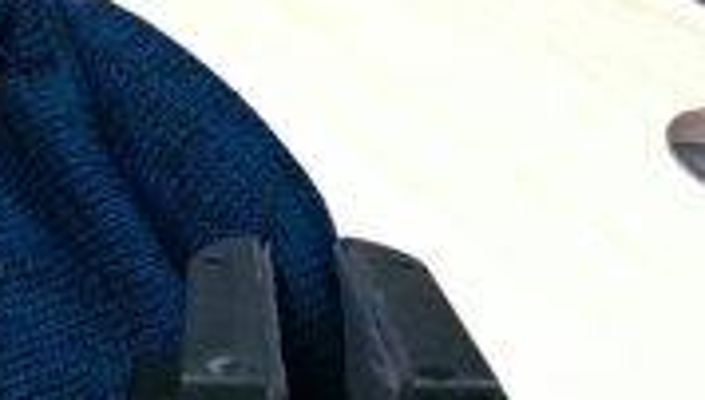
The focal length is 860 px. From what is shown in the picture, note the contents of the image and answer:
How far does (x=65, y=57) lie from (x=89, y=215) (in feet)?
0.087

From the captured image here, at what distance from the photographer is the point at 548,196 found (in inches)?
12.73

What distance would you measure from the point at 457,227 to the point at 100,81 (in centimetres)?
20.7

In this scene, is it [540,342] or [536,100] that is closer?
[540,342]

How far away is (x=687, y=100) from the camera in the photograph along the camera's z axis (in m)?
0.376

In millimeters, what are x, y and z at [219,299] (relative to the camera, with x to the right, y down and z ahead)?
(-14, 10, 86)

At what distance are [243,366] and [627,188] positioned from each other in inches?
11.07

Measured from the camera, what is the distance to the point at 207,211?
0.345 feet

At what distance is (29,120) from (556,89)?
28.8 centimetres

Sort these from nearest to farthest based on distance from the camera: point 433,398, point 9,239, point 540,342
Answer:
point 433,398
point 9,239
point 540,342

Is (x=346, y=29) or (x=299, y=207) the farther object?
(x=346, y=29)

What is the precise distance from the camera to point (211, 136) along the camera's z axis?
0.105 metres

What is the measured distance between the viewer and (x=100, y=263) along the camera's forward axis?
100 millimetres

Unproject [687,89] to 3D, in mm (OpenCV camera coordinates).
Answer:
(134, -45, 382)

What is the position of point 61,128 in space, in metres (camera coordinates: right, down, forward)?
(-0.037, -0.009, 0.105)

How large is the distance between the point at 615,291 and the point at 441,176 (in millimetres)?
70

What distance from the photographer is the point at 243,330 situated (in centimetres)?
7.9

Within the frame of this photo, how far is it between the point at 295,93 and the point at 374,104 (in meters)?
0.031

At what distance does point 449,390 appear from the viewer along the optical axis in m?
0.074

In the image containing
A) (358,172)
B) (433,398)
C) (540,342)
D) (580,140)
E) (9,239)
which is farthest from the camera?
(580,140)

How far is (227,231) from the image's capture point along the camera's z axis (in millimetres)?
105

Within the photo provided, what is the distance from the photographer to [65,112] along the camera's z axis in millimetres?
106

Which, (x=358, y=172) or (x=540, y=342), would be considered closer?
(x=540, y=342)
